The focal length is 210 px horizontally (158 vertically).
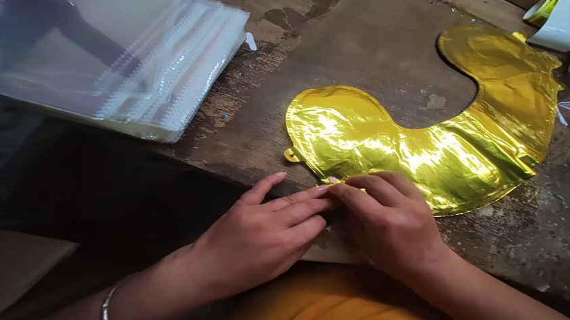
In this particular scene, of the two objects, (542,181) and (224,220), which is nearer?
(224,220)

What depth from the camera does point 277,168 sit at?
9.09 inches

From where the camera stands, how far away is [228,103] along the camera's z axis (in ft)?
0.845

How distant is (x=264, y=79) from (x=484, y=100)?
0.302 meters

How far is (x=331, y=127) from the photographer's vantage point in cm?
24.4

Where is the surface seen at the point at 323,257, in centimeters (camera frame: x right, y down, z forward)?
(4.2, 14.1, 21.7)

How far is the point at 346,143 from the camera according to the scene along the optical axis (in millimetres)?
237

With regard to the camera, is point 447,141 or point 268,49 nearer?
point 447,141

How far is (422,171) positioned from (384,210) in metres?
0.122

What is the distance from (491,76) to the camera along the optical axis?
28.2 cm

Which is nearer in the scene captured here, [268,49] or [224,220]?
[224,220]

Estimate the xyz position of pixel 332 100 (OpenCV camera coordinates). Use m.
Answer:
(0.059, -0.093, 0.259)

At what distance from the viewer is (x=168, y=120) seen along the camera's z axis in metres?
0.211

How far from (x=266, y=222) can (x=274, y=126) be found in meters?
0.141

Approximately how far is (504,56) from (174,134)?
47.3 centimetres

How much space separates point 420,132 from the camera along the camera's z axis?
0.801 ft

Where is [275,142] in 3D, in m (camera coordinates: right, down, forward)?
(-0.009, -0.024, 0.242)

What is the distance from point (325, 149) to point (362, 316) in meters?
0.216

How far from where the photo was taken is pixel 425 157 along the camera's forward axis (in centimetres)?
23.4

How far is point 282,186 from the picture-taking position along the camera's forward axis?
0.224 metres

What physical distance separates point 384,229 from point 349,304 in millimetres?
124
